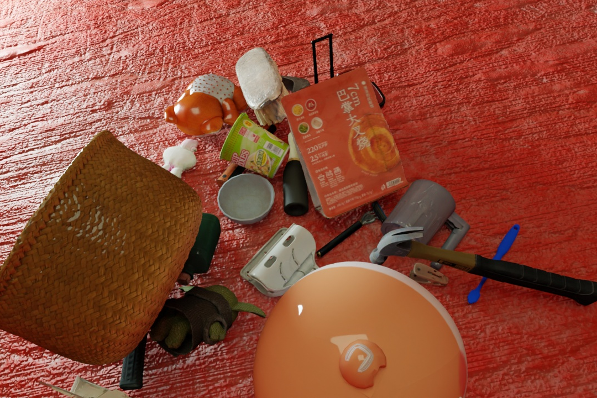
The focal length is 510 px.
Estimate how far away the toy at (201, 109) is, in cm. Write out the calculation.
Opposite edges: (232, 81), (183, 132)
True size across the line of sight ≈ 14.9 cm
Apparent size = √((232 − 183)² + (132 − 81)²) = 71 px
Depth = focal length × true size / apparent size = 510 × 14.9 / 71 = 107.0 cm
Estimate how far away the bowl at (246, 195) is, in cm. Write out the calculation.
Opposite edges: (217, 198), (274, 198)
True size across the line of sight ≈ 10.7 cm
Apparent size = 274 − 217 = 57 px
Depth = focal length × true size / apparent size = 510 × 10.7 / 57 = 95.7 cm
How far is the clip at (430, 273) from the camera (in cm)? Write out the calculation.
Opposite edges: (412, 269), (447, 284)
True size across the line of sight ≈ 6.1 cm
Apparent size = √((447 − 412)² + (284 − 269)²) = 38 px
Depth = focal length × true size / apparent size = 510 × 6.1 / 38 = 81.9 cm
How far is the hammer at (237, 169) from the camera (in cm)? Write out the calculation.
Opposite edges: (297, 77), (221, 185)
True size across the line of sight ≈ 27.5 cm
Apparent size = √((297 − 221)² + (185 − 77)²) = 132 px
Depth = focal length × true size / apparent size = 510 × 27.5 / 132 = 106.2 cm
